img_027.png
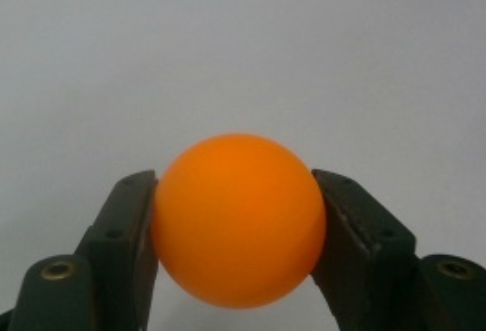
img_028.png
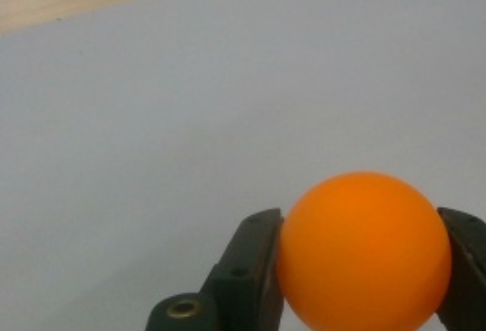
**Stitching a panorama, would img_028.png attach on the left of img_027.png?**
yes

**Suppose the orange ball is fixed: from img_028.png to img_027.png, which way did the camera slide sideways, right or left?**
right

